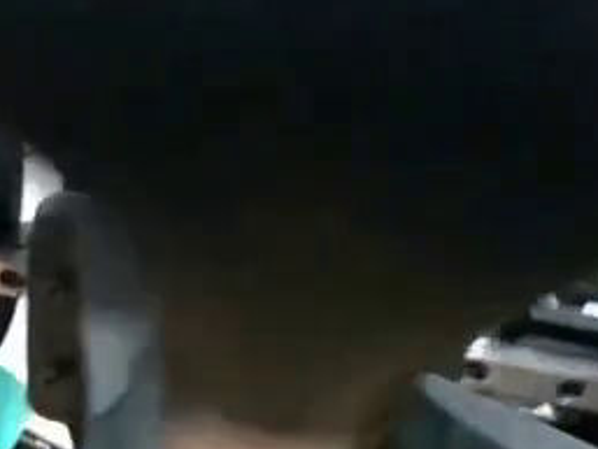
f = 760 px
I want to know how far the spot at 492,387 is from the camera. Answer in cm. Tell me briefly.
The spot at 492,387 lies at roughly 17.5 centimeters from the camera.

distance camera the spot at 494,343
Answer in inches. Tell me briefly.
The estimated depth of the spot at 494,343 from the camera is 6.9 inches.

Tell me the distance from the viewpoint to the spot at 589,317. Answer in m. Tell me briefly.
The depth of the spot at 589,317 is 0.180 meters.

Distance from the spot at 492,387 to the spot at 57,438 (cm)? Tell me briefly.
From the spot at 57,438 to the spot at 492,387 it is 57.8 centimeters.

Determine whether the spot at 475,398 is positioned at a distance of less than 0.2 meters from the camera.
yep

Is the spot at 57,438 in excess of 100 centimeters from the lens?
nope

